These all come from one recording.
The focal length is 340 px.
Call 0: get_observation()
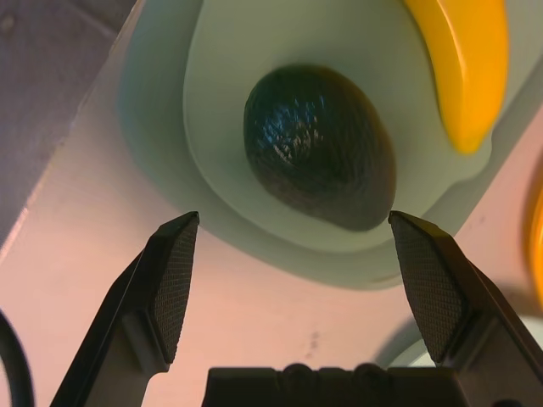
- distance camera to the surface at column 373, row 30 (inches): 7
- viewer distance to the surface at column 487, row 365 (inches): 3
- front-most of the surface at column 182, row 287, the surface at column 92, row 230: surface at column 182, row 287
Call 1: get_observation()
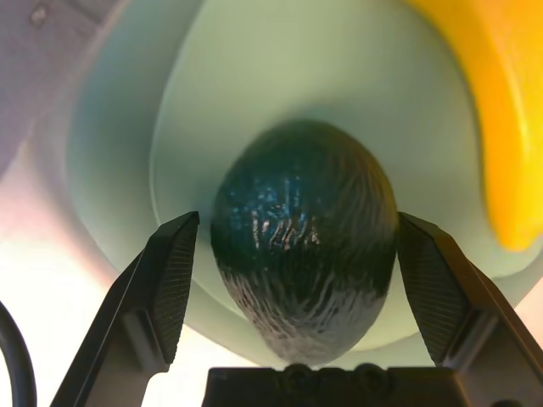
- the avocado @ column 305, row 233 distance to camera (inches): 4
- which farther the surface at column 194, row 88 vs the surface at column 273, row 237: surface at column 194, row 88
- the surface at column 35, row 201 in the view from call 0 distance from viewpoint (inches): 7
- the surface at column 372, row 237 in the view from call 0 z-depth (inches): 8
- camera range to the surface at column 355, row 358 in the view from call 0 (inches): 9
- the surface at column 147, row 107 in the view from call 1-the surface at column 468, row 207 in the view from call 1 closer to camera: surface at column 147, row 107 in the view from call 1
